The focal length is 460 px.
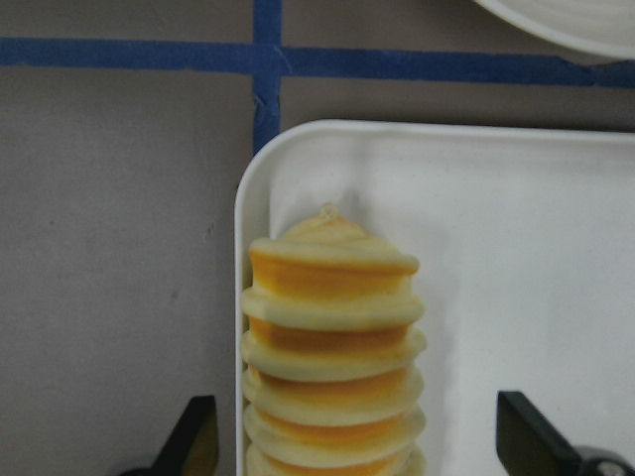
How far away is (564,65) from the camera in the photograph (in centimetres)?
15.9

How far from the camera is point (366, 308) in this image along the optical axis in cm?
14.5

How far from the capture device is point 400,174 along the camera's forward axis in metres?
0.17

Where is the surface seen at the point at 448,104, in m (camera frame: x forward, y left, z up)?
(0.164, -0.046, 0.048)

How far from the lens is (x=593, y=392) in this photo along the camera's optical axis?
0.19 meters

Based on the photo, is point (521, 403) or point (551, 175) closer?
point (521, 403)

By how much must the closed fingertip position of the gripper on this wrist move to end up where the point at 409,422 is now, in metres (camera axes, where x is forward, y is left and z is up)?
(0.001, -0.020, -0.007)

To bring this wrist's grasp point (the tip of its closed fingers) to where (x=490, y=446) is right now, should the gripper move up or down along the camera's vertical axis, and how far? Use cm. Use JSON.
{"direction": "down", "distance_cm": 3.1}

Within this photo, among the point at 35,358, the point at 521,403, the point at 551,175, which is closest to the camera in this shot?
the point at 521,403

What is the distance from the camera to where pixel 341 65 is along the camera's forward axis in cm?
16.3

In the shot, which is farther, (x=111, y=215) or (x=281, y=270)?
(x=111, y=215)

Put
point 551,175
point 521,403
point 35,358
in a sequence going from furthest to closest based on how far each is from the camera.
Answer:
point 35,358 → point 551,175 → point 521,403

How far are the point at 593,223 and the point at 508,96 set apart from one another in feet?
0.19

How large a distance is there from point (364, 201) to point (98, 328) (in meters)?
0.12

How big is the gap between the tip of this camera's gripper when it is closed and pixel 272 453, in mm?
32

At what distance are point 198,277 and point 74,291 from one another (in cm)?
5.3

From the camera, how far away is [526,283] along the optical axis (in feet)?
0.58

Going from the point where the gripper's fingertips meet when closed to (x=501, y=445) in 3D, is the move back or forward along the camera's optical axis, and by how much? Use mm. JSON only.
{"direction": "back", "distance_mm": 18}

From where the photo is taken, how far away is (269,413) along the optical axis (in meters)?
0.15

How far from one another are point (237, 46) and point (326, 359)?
11.2 cm

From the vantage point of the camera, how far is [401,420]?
0.16 metres

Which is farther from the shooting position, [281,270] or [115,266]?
[115,266]

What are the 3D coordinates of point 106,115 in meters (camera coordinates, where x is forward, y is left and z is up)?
(0.171, 0.079, 0.046)

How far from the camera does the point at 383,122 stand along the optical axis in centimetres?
16.0

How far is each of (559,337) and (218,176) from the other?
14.8cm

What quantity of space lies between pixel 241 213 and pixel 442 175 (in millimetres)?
74

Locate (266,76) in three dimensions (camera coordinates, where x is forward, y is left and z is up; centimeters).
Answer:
(16.5, 1.9, 5.8)
